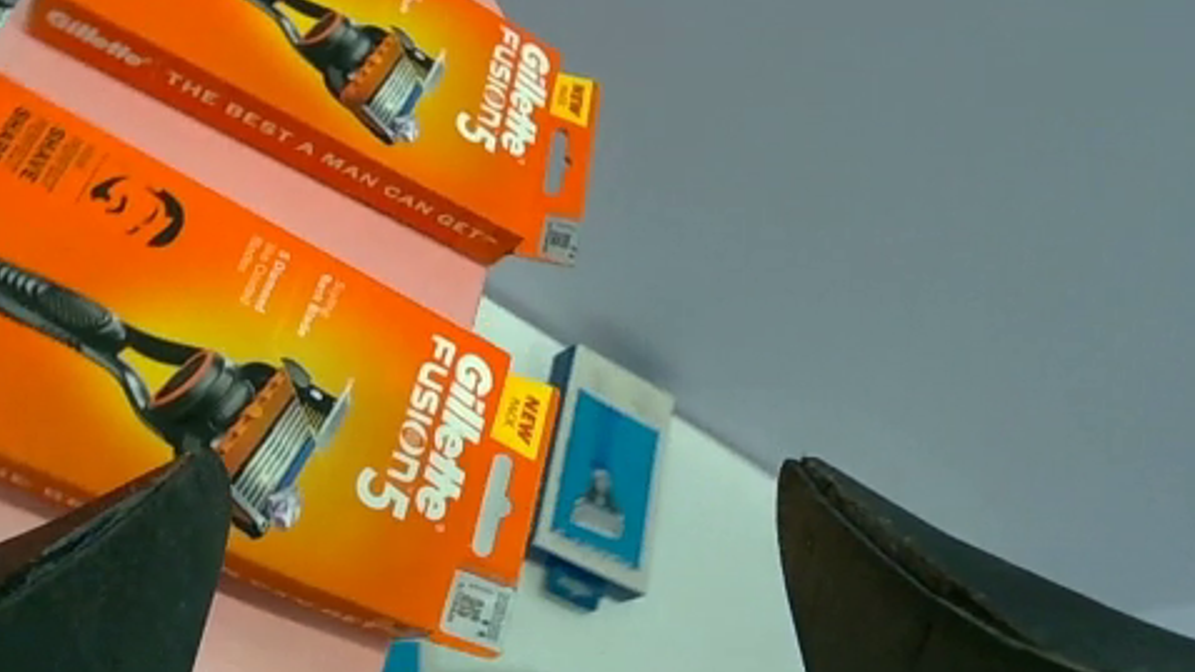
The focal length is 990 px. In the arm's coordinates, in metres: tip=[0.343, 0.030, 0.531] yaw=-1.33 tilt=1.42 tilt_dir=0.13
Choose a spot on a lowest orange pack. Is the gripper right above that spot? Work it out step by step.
Lowest orange pack: at (58, 316)
Where the gripper would land: (222, 633)
Error right in the picture ≈ -0.056 m
Error up in the picture ≈ 0.073 m
Picture right, in the arm's axes = (cos(yaw), sin(yaw)) = (cos(-1.33), sin(-1.33)) = (0.238, -0.971)
Picture up, in the arm's axes = (-sin(yaw), cos(yaw)) = (0.971, 0.238)
Move = error right × picture right + error up × picture up = -0.056 × (0.238, -0.971) + 0.073 × (0.971, 0.238) = (0.058, 0.072) m
Goal = tip + move = (0.343, 0.030) + (0.058, 0.072) = (0.401, 0.102) m
Distance to move = √(0.058² + 0.072²) = 0.092 m
Lined up (within 0.02 m)? 0.092 ≥ 0.02, so no
